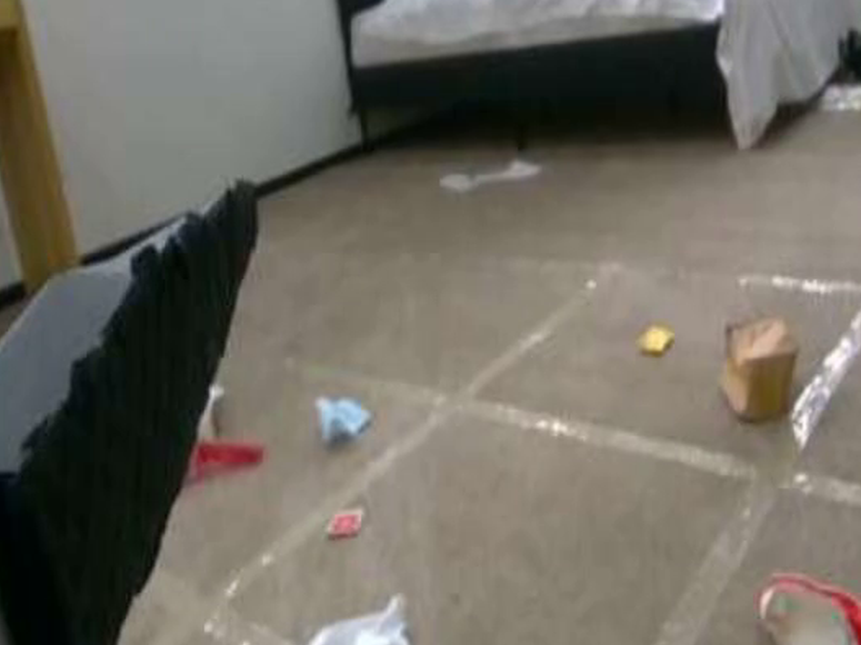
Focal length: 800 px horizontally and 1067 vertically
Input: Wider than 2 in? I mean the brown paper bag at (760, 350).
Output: Yes.
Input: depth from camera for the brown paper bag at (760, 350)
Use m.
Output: ~1.248 m.
